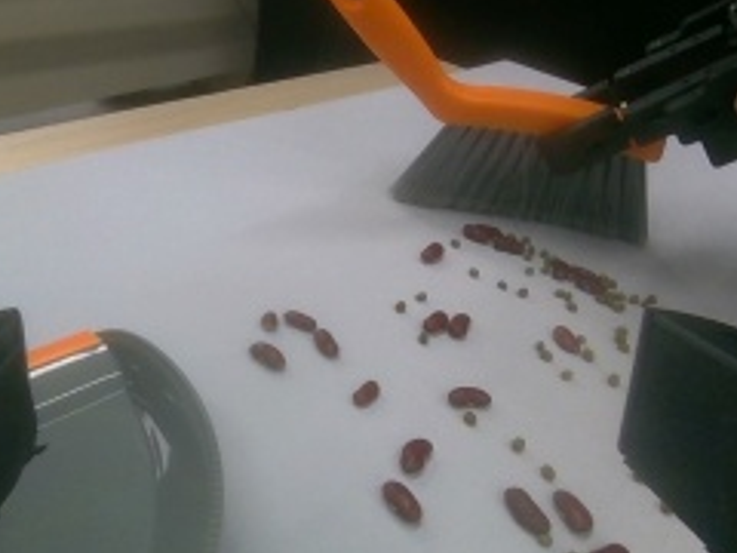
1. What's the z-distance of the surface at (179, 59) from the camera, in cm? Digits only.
163.6
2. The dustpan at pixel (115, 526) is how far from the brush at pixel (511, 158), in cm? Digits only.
37.1
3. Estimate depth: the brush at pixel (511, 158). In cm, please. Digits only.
48.2
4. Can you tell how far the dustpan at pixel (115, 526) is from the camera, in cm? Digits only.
19.4
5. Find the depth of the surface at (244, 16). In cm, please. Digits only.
170.5
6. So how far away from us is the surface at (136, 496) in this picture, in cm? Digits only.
20.5
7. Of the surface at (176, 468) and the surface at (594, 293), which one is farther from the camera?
surface at (594, 293)
